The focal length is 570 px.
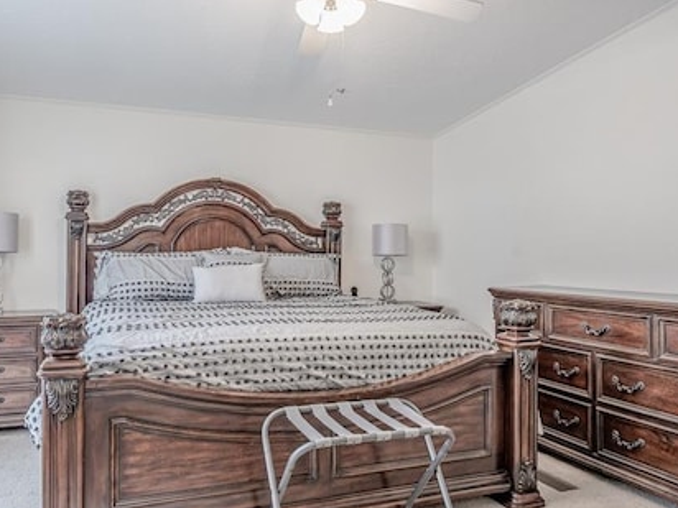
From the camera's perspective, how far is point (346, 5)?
233 cm

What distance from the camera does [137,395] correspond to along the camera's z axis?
2.02m

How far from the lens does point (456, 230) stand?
5.05 meters

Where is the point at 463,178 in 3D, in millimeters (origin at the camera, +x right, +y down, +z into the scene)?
(1067, -657, 4958)

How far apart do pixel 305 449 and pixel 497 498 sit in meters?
1.30

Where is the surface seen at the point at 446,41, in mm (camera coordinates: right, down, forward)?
(670, -1331, 3568)

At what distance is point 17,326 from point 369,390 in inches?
96.8

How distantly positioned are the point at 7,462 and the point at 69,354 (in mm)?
1653

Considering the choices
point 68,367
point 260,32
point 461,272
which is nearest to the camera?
point 68,367

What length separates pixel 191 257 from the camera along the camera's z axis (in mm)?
4000

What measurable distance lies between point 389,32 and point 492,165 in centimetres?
163

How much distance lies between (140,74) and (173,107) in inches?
23.5

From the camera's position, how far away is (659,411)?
275cm

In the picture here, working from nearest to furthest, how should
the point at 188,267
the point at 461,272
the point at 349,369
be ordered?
the point at 349,369 → the point at 188,267 → the point at 461,272

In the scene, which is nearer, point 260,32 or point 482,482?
point 482,482

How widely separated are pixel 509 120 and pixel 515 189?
0.54m

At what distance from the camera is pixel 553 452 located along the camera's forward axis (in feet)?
11.0

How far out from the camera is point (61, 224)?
4.08m

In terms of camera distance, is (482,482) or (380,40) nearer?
(482,482)

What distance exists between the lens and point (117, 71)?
12.0 feet

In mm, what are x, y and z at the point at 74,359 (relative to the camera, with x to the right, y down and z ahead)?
(-916, 365, 1921)

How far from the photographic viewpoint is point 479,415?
261 cm

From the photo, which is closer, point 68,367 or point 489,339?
point 68,367
